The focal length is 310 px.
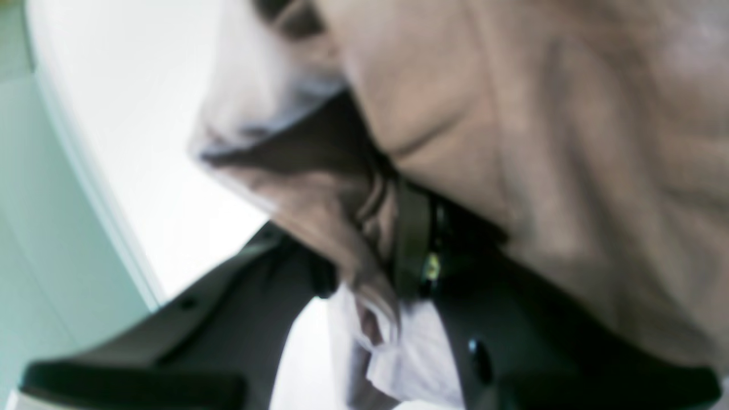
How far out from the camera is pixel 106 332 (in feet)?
1.434

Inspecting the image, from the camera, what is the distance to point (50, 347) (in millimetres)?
413

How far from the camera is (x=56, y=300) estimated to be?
0.410 meters

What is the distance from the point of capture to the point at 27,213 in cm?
37.1
